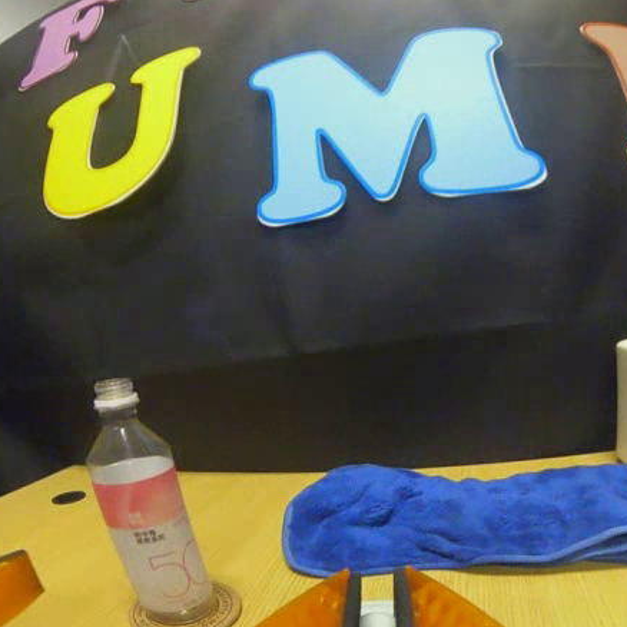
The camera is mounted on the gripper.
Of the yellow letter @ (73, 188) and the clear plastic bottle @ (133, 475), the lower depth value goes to the clear plastic bottle.
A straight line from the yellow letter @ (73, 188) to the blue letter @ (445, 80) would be 619 millimeters long.
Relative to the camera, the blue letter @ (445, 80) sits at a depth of 535 millimeters.
